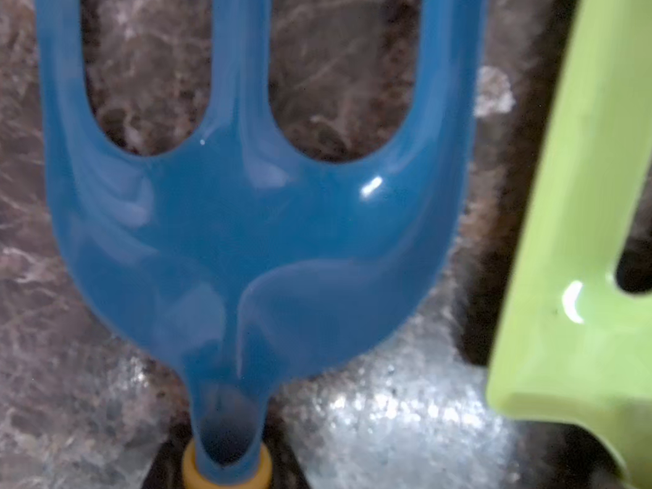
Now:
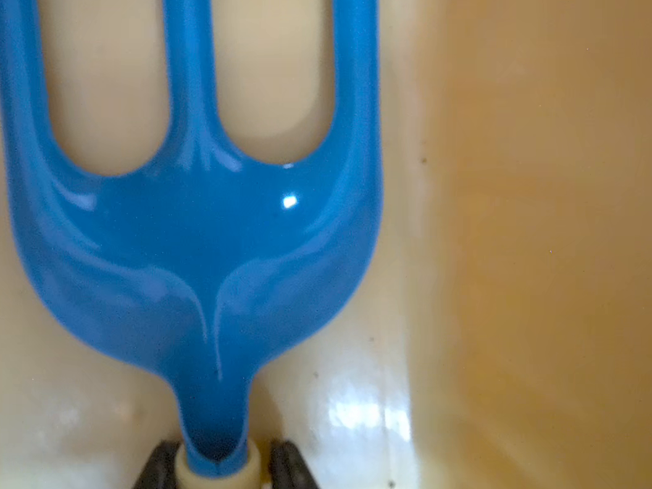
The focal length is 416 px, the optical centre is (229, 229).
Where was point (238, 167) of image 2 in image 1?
moved
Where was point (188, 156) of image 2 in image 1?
moved
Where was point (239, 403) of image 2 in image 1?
moved
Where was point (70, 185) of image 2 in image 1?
moved
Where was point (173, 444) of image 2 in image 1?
on the gripper
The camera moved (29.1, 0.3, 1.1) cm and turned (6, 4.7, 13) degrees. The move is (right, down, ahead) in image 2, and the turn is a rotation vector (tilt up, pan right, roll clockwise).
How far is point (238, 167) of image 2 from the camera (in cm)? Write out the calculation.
In image 1: it moved, so can't triangulate
Depth ~ 7.7 cm
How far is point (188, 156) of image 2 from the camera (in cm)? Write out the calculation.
In image 1: it moved, so can't triangulate
Depth ~ 7.7 cm
